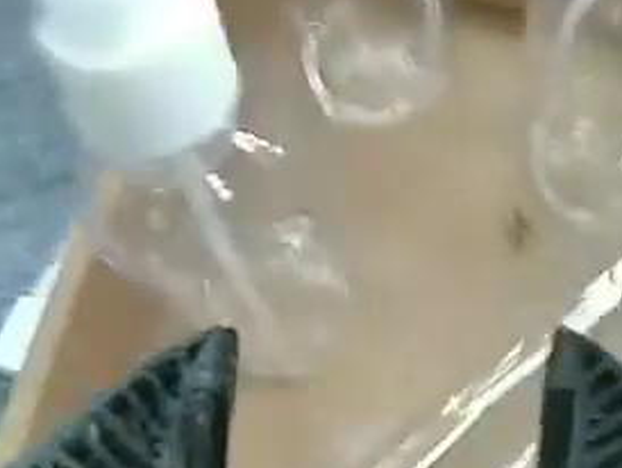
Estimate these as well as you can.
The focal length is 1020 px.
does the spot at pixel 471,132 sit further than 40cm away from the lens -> No.
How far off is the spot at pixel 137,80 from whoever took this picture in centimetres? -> 12.2
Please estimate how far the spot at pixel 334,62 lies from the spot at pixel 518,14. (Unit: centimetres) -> 4.6
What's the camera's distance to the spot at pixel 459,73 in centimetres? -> 24.5
